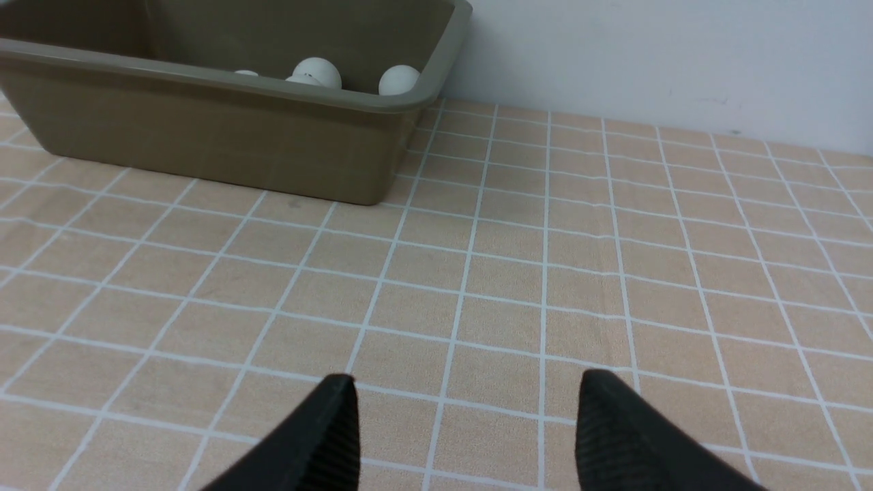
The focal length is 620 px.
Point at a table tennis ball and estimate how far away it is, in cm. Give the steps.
Location: (314, 67)
Opposite edges: (299, 63), (340, 78)
Size in the image = sqrt((340 - 299)^2 + (78 - 63)^2) = 44 px
Physical size: about 3.5 cm
Distance from the camera = focal length * physical size / size in the image = 620 * 3.5 / 44 = 49.3 cm
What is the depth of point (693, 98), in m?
0.550
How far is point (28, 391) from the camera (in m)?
0.277
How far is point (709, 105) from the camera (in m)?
0.552
